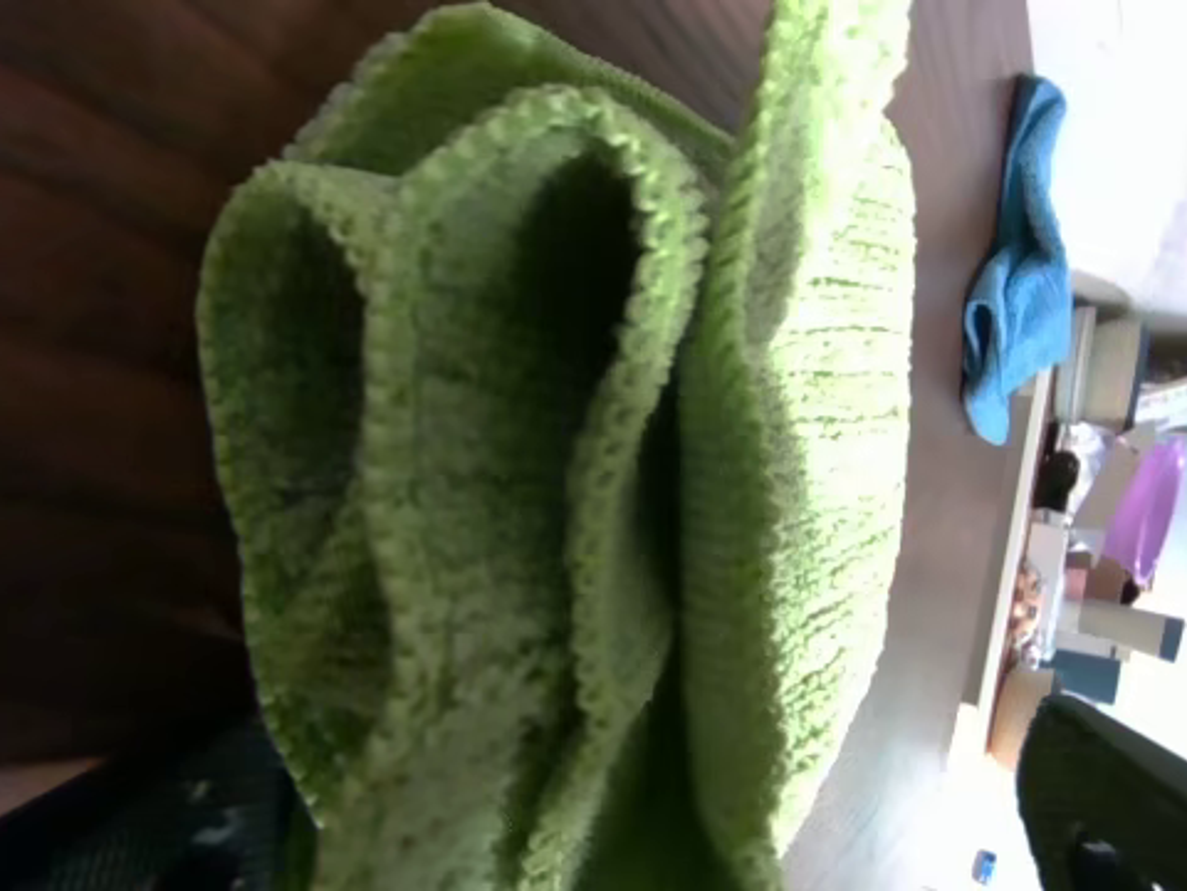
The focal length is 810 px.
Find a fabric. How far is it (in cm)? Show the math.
Pixel: (1022, 298)
Edges: (1016, 392), (1026, 78)
Size in pixels = sqrt((1026 - 1016)**2 + (392 - 78)**2) = 314 px
True size ~ 21.1 cm
Distance = focal length * true size / size in pixels = 810 * 21.1 / 314 = 54.4 cm
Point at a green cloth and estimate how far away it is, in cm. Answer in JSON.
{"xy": [555, 310], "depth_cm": 6.8}
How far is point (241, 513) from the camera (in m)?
0.080
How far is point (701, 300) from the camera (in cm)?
7.0
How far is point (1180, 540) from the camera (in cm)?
262.8
